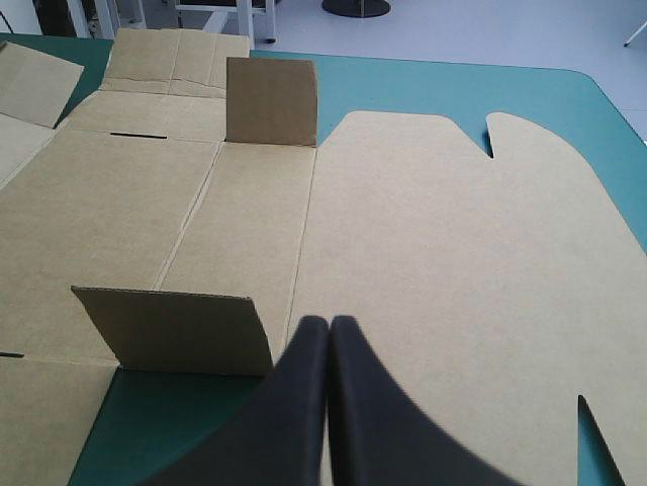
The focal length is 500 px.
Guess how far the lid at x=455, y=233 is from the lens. Approximately 0.421 m.
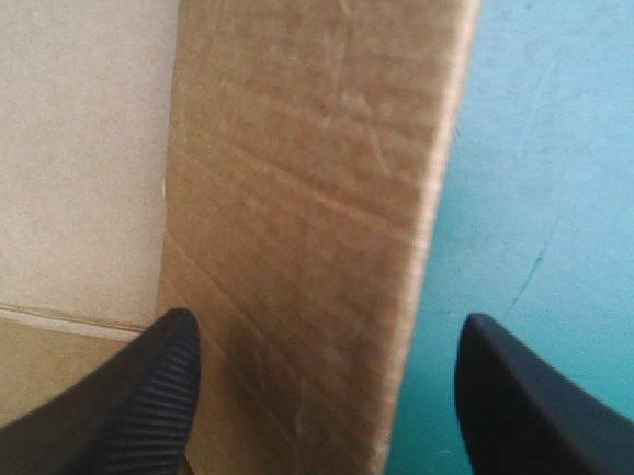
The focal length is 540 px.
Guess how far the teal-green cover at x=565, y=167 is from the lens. Approximately 0.174 m.
